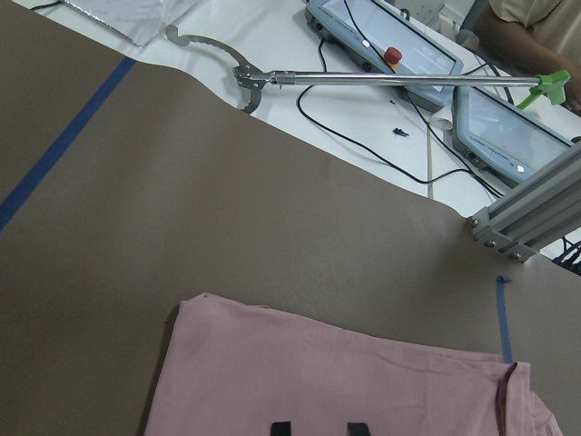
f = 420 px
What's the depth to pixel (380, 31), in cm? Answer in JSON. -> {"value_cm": 78.3}
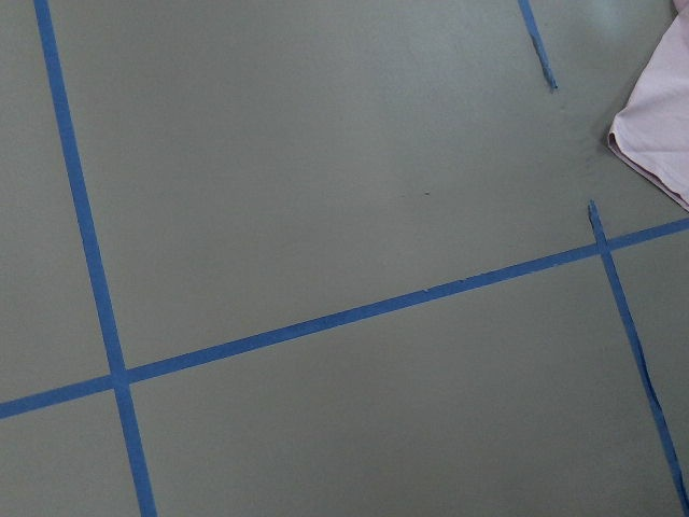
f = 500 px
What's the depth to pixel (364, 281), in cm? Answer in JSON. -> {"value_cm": 39.5}
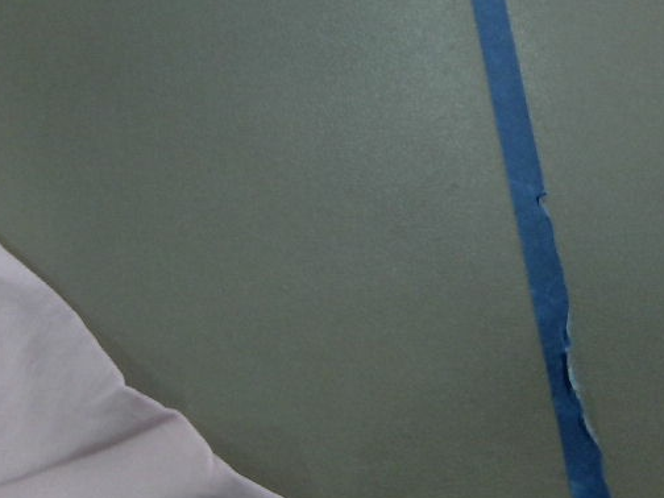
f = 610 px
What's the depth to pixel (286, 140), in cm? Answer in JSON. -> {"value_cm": 19.2}
